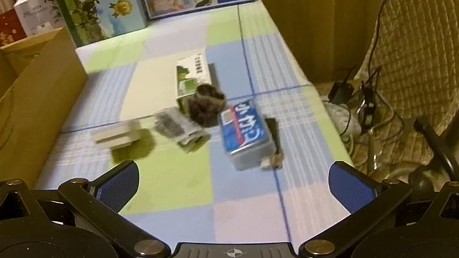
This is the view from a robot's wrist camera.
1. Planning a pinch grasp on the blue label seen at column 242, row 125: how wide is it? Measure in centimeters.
roughly 5.2 cm
